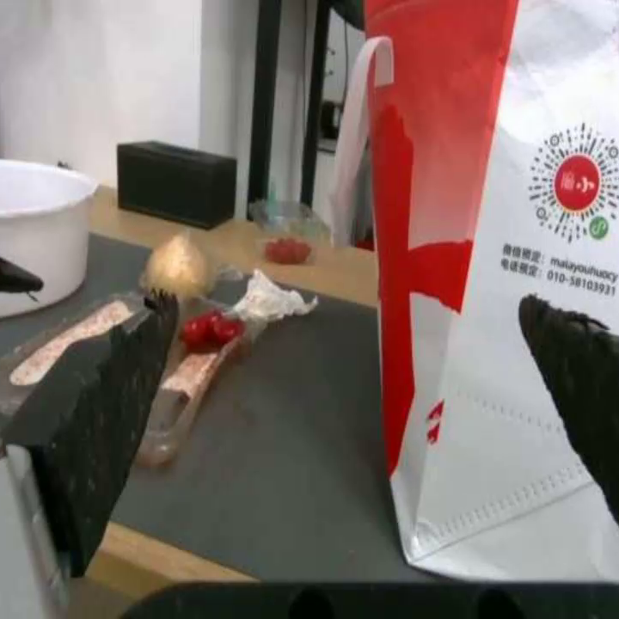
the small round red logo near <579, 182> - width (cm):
2.2
